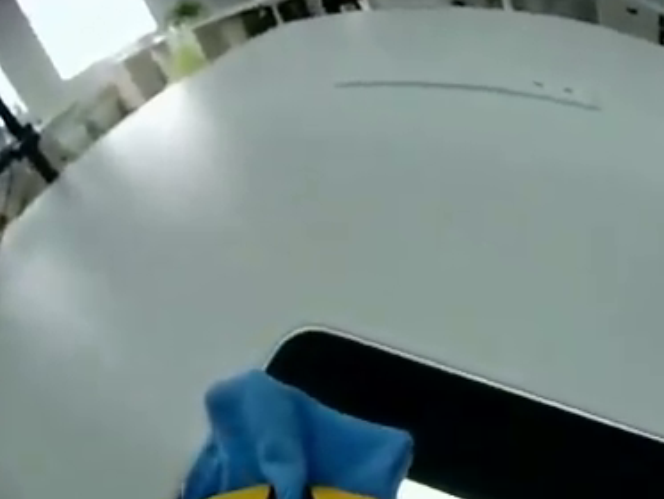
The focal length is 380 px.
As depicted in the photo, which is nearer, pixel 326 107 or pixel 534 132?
pixel 534 132

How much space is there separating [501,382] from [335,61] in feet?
1.630

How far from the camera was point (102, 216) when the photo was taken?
1.101ft

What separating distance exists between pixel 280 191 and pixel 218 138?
0.163 meters

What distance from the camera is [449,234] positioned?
0.672 feet

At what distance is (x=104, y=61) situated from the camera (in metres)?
3.616

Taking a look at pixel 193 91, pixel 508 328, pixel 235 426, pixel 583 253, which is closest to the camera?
pixel 235 426

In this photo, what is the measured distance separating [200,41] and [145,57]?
101.9cm

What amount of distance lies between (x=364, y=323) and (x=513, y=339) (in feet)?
0.232

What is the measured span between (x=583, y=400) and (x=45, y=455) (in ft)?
0.924

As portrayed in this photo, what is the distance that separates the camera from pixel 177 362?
0.587ft

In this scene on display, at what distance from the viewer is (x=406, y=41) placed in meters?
0.528

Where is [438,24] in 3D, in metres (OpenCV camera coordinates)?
(0.219, -0.442, 0.616)

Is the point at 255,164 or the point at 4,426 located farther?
the point at 255,164

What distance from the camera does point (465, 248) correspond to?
19.5 cm

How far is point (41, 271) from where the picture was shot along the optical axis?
0.978ft

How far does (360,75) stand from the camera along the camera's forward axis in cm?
43.2

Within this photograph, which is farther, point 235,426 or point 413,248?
point 413,248

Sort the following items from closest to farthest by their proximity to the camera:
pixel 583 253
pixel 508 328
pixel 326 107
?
1. pixel 508 328
2. pixel 583 253
3. pixel 326 107

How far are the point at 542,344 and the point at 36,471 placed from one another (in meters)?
0.279

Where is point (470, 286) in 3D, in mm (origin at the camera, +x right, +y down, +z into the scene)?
(69, 16, 176)

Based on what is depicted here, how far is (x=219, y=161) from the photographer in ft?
1.111

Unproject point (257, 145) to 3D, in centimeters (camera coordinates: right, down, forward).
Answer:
(-6.7, -10.0, 34.3)
